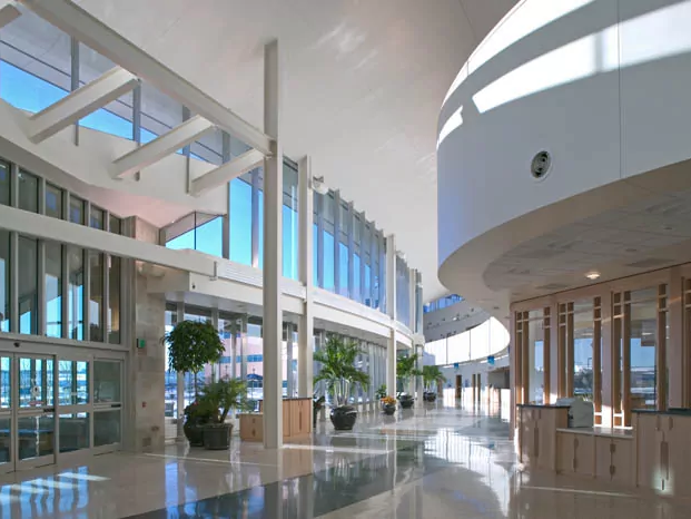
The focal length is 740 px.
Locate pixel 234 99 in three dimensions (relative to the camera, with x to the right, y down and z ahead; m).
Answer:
(-2.62, -3.76, 17.36)

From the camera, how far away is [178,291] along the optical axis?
15390 millimetres

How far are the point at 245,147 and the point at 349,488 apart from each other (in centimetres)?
1184

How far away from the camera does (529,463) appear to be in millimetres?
12467

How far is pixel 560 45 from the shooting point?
279 inches

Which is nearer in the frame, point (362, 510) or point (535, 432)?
point (362, 510)

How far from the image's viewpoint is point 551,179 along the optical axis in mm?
7176

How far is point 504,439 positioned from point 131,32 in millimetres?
12107

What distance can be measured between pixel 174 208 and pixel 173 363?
3.40m

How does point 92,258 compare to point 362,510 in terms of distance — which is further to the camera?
point 92,258

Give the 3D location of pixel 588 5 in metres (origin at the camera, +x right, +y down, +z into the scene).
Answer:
(2.17, -2.27, 6.64)

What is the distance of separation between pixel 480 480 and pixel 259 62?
10263 mm

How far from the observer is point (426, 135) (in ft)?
69.4

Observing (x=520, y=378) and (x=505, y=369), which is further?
(x=505, y=369)

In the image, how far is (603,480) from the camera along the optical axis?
35.6 feet

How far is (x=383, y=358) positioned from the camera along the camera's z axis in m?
37.4

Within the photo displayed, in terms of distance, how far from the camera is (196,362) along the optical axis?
1593cm

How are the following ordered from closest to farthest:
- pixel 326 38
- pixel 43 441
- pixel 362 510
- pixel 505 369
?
1. pixel 362 510
2. pixel 43 441
3. pixel 326 38
4. pixel 505 369

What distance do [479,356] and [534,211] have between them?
3827 cm

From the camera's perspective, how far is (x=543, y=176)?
24.1 ft

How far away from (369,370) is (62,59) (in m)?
23.4

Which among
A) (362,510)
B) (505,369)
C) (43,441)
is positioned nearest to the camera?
(362,510)

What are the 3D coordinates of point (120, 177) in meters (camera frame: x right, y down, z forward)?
(-4.11, -1.50, 13.42)
